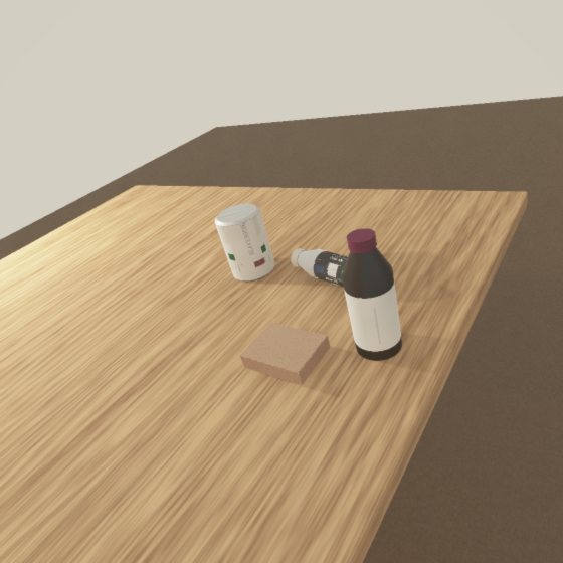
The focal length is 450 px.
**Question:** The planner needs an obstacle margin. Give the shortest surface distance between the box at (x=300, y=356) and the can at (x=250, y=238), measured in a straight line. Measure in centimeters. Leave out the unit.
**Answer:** 14.9

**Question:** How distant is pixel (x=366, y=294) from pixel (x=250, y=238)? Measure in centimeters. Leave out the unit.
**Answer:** 27.8

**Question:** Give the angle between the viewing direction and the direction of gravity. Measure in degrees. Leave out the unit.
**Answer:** 59

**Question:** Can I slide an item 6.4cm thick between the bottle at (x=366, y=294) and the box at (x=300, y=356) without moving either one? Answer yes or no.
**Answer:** no

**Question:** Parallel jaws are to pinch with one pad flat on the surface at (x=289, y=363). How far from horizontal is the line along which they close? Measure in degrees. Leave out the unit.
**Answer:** 89

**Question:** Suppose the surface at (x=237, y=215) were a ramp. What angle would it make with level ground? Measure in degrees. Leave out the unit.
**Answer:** 1

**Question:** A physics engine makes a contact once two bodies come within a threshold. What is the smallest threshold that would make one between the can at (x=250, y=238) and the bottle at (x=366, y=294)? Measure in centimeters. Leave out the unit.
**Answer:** 23.0

